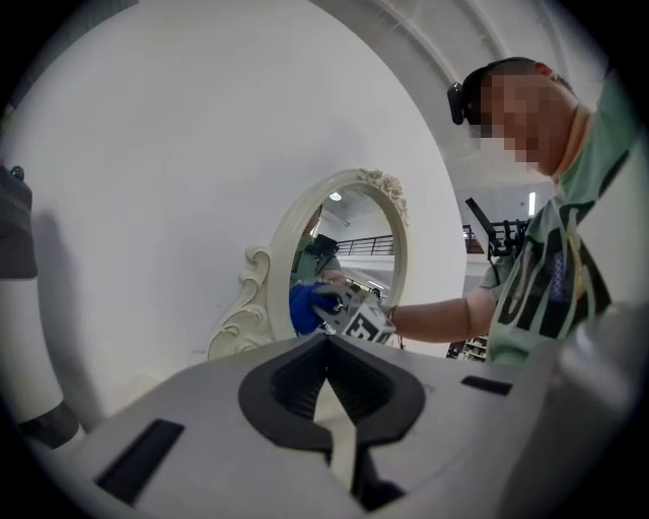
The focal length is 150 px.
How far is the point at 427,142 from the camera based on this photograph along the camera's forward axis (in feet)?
2.93

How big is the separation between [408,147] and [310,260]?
828mm

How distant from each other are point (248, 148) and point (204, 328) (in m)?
0.42

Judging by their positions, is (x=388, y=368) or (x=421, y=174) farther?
(x=421, y=174)

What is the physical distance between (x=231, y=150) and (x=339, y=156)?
297 mm

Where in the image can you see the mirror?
(356, 242)

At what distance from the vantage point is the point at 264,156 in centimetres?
31.5

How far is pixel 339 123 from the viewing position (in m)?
0.42

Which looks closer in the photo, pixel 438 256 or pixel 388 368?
pixel 388 368

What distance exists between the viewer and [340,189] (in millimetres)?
409

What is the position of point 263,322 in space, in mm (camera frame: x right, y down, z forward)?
(-135, 142, 309)

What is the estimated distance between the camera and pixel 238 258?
0.983 ft

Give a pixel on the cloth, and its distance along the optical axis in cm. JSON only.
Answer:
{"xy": [305, 310], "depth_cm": 37.0}

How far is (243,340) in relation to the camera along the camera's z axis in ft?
0.94

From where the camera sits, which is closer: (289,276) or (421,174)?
(289,276)

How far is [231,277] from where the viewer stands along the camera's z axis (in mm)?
293

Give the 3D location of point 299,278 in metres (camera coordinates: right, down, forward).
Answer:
(-0.066, 0.052, 0.397)

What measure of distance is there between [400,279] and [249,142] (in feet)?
2.24

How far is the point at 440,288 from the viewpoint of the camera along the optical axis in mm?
854
